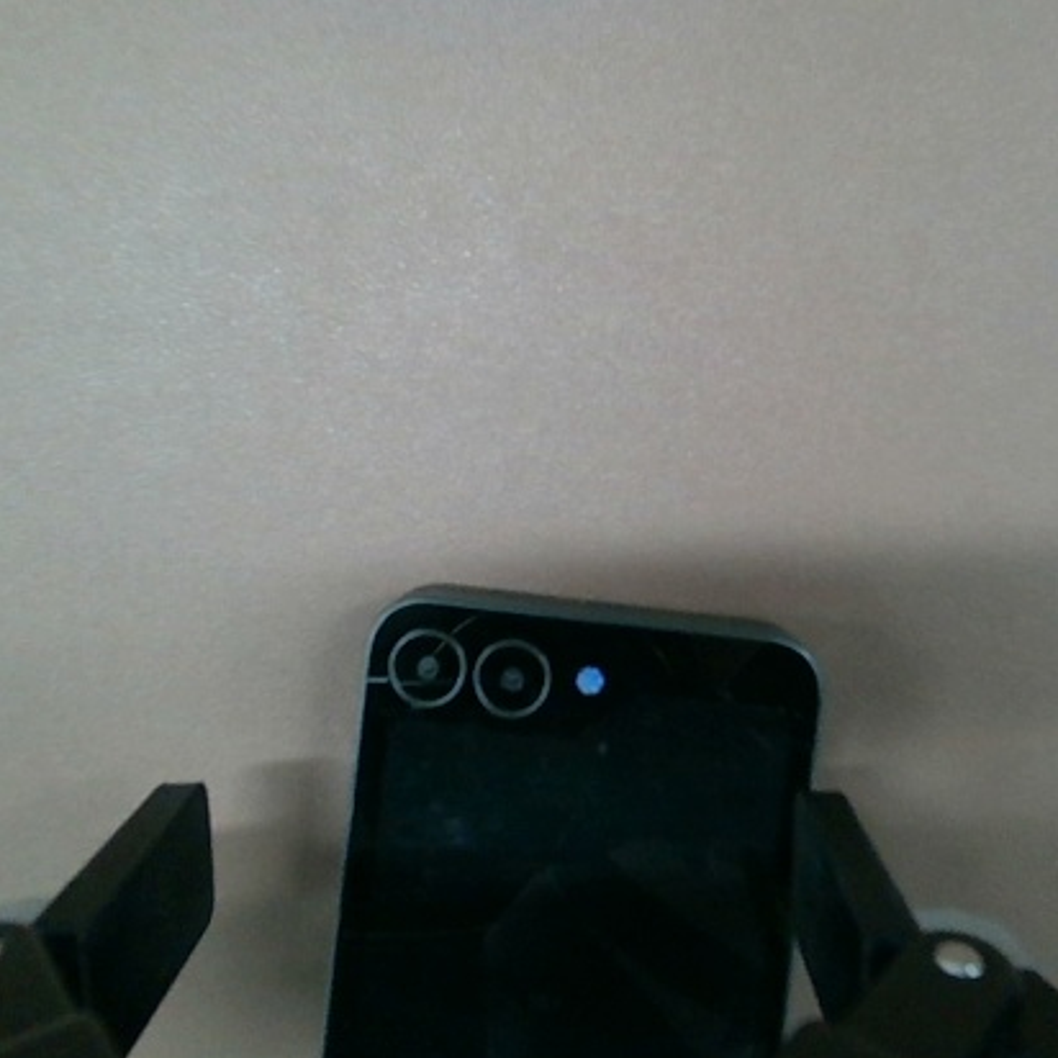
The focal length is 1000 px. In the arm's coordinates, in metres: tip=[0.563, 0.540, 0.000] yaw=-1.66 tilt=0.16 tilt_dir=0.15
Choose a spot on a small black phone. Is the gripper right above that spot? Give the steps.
Small black phone: at (586, 861)
Spot straight below the gripper: (511, 815)
Offset right in the picture ≈ 0.012 m
Offset up in the picture ≈ -0.005 m
Picture right, in the arm's axes = (cos(yaw), sin(yaw)) = (cos(-1.66), sin(-1.66)) = (-0.089, -0.996)
Picture up, in the arm's axes = (-sin(yaw), cos(yaw)) = (0.996, -0.089)
Move = offset right × picture right + offset up × picture up = 0.012 × (-0.089, -0.996) + (-0.005) × (0.996, -0.089) = (-0.006, -0.012) m
Target = tip + move = (0.563, 0.540) + (-0.006, -0.012) = (0.557, 0.528) m
Length of the move = √((-0.006)² + (-0.012)²) = 0.013 m
Lined up (within 0.02 m)? 0.013 < 0.02, so yes
